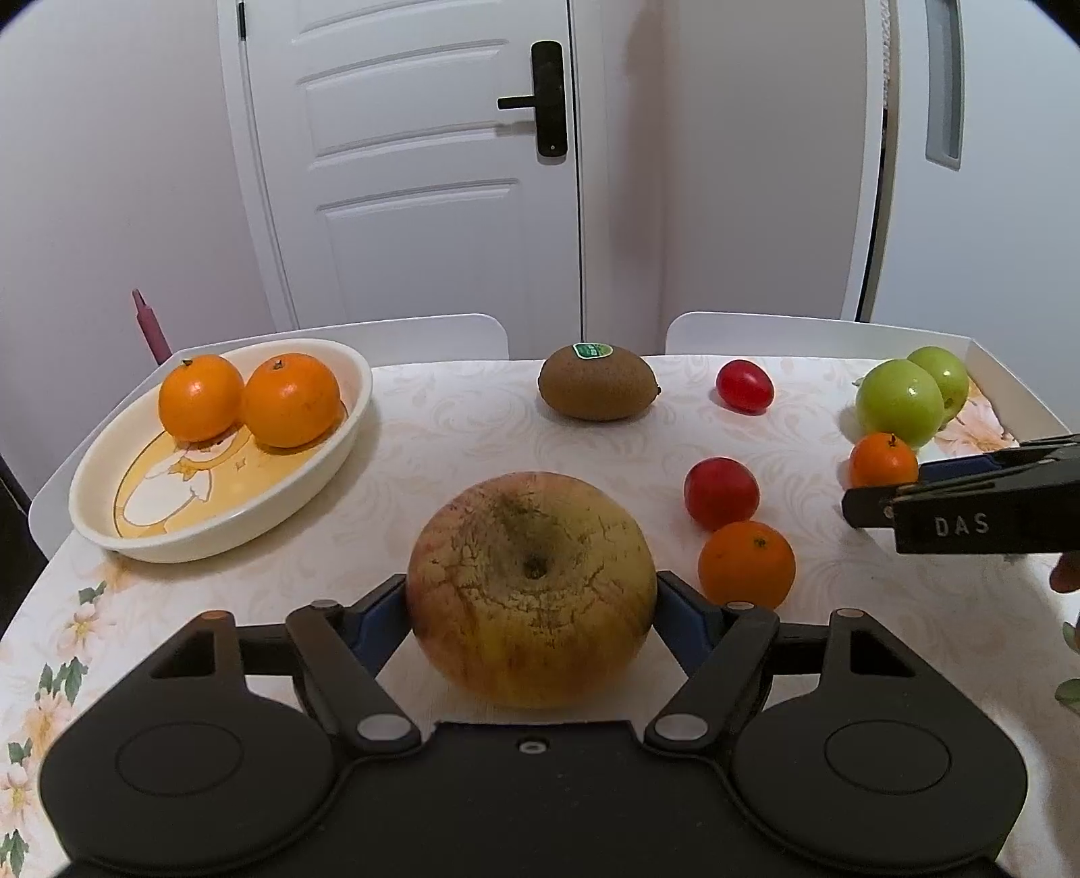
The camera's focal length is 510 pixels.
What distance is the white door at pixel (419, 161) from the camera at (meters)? 0.937 m.
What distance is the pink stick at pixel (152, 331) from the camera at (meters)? 0.397 m.
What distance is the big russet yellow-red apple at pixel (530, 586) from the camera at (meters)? 0.118 m.
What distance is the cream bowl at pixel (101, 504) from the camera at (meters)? 0.207 m.
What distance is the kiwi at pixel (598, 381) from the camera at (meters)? 0.251 m.
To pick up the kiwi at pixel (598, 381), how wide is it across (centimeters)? 4.2 cm.
